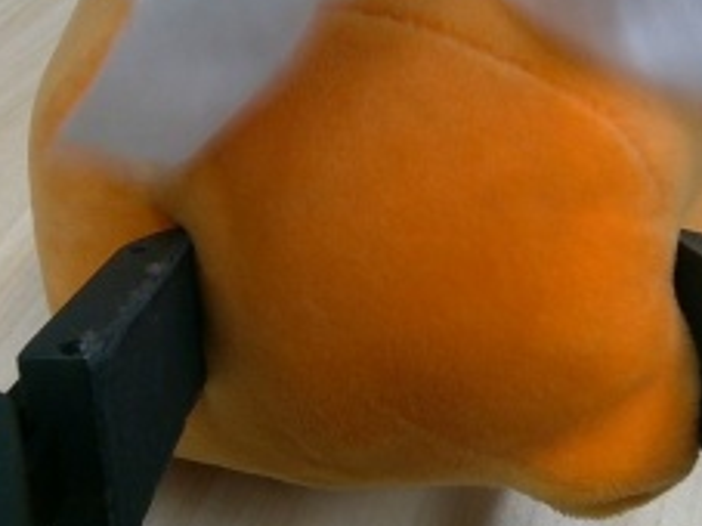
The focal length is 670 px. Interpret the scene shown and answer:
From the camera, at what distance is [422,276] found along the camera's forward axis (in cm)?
7.4

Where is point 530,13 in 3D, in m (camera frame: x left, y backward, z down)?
(-0.019, -0.071, -0.027)

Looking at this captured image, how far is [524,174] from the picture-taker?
0.07 m

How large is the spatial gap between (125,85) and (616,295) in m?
0.06

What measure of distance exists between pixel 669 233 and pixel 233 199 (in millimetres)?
52

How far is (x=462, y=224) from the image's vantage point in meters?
0.07

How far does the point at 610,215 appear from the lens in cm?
7.2

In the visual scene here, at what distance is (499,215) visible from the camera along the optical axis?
71 millimetres

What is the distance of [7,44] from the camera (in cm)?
21.7

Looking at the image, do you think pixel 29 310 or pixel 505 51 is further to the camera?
pixel 29 310

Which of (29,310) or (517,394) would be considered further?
(29,310)

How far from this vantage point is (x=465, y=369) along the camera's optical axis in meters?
0.07

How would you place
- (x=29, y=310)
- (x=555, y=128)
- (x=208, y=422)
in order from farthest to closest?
(x=29, y=310), (x=208, y=422), (x=555, y=128)

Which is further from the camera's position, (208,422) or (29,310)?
(29,310)

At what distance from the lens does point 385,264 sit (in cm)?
7.4

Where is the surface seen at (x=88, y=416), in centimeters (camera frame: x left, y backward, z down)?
(2.6, -6.7, 1.5)

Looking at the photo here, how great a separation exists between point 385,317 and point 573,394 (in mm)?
23

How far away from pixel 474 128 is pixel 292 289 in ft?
0.09

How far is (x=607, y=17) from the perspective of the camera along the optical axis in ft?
0.23

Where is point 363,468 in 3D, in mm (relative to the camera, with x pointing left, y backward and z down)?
(-2, -88, 26)

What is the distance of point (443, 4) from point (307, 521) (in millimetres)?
109

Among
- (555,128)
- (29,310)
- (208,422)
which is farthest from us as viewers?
(29,310)

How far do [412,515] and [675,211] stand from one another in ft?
0.29
